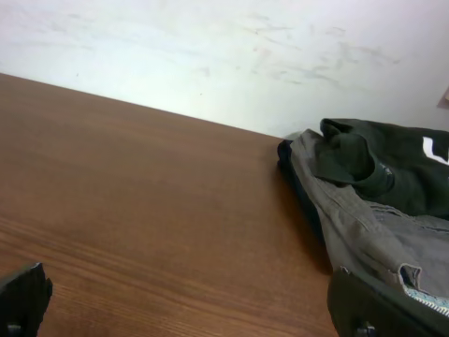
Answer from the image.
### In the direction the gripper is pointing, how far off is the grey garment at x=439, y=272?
15.3 cm

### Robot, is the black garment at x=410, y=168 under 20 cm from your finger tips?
nope

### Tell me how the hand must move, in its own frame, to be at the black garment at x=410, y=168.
27.0 cm to the right, 8.2 cm down, 26.6 cm forward

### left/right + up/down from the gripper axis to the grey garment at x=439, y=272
24.3 cm to the right, 14.3 cm down

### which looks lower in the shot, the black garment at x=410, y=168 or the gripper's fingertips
the gripper's fingertips

